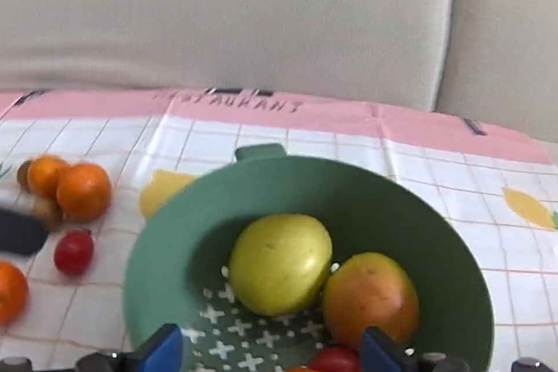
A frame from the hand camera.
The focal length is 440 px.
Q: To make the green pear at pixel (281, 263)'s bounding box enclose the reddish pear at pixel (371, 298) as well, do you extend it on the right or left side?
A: right
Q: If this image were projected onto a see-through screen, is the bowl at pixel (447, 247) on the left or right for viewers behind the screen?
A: left
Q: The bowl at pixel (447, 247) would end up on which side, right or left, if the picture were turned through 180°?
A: left
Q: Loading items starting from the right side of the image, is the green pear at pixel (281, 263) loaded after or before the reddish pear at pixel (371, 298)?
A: after
